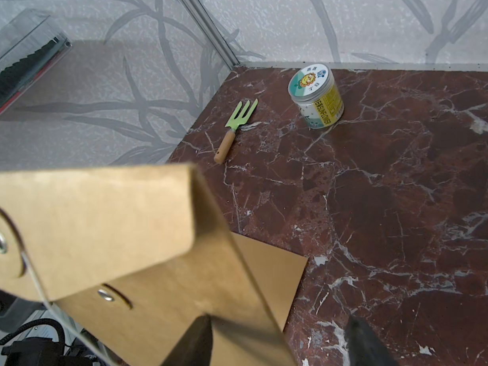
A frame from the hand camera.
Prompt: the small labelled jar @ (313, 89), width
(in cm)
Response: around 7.8 cm

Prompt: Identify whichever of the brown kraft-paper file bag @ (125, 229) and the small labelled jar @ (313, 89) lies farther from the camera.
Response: the small labelled jar

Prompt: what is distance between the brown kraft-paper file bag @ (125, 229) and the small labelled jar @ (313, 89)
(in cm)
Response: around 45.2 cm

